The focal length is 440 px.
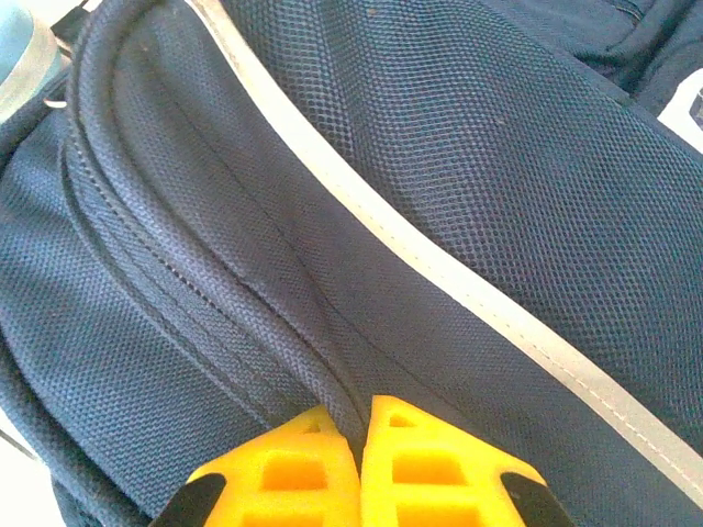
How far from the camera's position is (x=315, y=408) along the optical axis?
0.085 metres

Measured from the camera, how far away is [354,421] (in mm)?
79

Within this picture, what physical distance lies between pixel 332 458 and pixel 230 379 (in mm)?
28

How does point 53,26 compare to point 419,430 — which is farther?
point 53,26

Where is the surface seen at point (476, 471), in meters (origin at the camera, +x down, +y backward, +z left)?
(0.030, -0.063, -0.018)

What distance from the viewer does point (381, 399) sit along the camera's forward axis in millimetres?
88

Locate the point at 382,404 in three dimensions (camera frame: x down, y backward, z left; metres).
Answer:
(0.027, -0.087, -0.006)

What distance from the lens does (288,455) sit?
0.229 ft

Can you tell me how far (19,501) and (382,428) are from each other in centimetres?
24.4

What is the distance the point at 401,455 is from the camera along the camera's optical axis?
0.226ft

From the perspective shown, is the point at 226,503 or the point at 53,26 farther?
the point at 53,26

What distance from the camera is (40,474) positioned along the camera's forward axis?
22.3cm

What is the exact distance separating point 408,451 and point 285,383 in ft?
0.092

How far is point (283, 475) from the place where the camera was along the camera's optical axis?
2.74 inches

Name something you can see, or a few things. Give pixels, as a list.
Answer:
- student bag [472, 165]

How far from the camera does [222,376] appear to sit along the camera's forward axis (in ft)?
0.279

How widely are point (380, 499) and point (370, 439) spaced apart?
0.053ft
